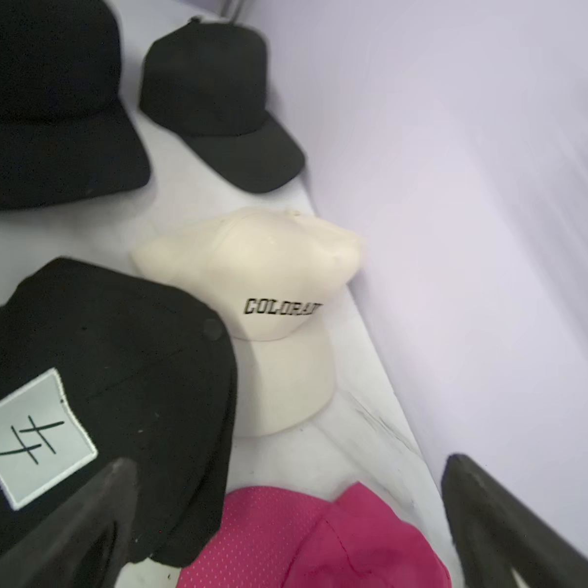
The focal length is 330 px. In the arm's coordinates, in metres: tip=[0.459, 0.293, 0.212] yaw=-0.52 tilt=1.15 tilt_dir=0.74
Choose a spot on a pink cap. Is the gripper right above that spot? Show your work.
Pink cap: at (290, 540)
Spot straight below the gripper: (157, 497)
Offset right in the picture ≈ 0.126 m
Offset up in the picture ≈ -0.020 m
Picture right, in the arm's axes = (cos(yaw), sin(yaw)) = (cos(-0.52), sin(-0.52)) = (0.868, -0.497)
Picture up, in the arm's axes = (-sin(yaw), cos(yaw)) = (0.497, 0.868)
Move = offset right · picture right + offset up · picture up = 0.126 · (0.868, -0.497) + (-0.020) · (0.497, 0.868) = (0.099, -0.080) m
Target = tip + move = (0.459, 0.293) + (0.099, -0.080) = (0.558, 0.213) m
Length of the move = √(0.099² + (-0.080)²) = 0.127 m
Lined up (within 0.02 m)? 0.127 ≥ 0.02, so no
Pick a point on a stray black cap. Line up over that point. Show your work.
Stray black cap: at (134, 344)
Spot straight below the gripper: (157, 497)
Offset right in the picture ≈ -0.032 m
Offset up in the picture ≈ 0.075 m
Picture right, in the arm's axes = (cos(yaw), sin(yaw)) = (cos(-0.52), sin(-0.52)) = (0.868, -0.497)
Picture up, in the arm's axes = (-sin(yaw), cos(yaw)) = (0.497, 0.868)
Move = offset right · picture right + offset up · picture up = -0.032 · (0.868, -0.497) + 0.075 · (0.497, 0.868) = (0.009, 0.081) m
Target = tip + move = (0.459, 0.293) + (0.009, 0.081) = (0.468, 0.374) m
Length of the move = √(0.009² + 0.081²) = 0.081 m
Lined up before moving (within 0.02 m)? 0.081 ≥ 0.02, so no
